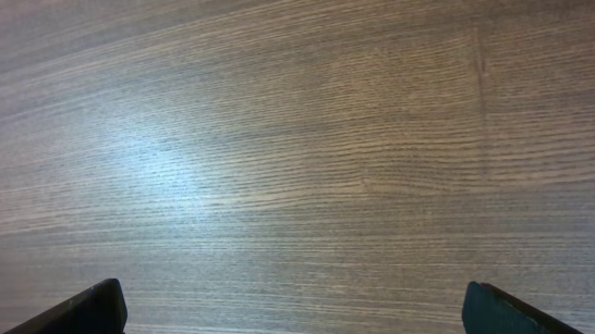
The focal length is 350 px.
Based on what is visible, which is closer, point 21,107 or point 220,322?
point 220,322

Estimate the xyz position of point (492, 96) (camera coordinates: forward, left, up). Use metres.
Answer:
(0.214, -0.119, 0.043)

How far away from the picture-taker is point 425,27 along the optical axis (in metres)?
0.23

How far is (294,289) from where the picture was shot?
0.24 m

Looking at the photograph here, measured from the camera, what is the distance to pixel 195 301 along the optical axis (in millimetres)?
260

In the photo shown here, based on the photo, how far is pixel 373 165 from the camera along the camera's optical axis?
23.1 cm

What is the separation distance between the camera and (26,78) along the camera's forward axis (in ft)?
1.07

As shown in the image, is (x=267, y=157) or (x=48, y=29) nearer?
(x=267, y=157)

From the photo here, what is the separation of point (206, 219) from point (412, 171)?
150 millimetres

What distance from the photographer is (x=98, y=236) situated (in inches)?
11.38

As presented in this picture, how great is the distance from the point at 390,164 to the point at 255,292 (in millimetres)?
128

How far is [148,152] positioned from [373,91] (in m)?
0.18

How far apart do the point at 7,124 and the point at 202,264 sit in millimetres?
238

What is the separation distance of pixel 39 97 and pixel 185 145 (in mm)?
161

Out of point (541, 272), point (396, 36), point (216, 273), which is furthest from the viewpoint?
point (216, 273)

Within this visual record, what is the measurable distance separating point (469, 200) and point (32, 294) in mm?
357

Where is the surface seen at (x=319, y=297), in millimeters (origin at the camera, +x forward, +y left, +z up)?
(234, -15, -87)

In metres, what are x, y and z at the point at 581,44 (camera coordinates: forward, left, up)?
(0.203, -0.166, 0.072)

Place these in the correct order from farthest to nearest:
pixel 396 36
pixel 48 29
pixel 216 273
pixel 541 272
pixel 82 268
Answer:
pixel 48 29 > pixel 82 268 > pixel 216 273 > pixel 396 36 > pixel 541 272

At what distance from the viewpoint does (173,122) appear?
10.90 inches

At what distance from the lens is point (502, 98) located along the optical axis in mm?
212

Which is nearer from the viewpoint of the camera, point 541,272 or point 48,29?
point 541,272

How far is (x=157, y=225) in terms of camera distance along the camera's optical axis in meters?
0.27
